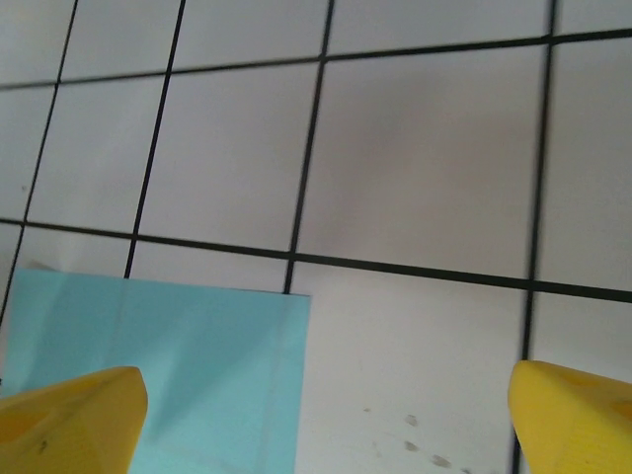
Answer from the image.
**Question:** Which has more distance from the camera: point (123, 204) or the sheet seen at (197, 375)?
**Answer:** point (123, 204)

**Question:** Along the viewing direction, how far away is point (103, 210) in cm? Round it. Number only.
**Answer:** 23

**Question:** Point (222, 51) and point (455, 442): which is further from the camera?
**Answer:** point (222, 51)

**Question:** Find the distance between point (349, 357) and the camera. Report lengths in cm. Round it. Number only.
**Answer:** 17

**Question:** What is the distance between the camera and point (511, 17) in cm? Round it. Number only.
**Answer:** 16

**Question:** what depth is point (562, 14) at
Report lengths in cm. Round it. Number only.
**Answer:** 16

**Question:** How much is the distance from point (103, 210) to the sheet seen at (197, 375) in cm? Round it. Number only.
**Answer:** 12

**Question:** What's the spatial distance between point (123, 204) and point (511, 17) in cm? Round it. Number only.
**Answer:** 22

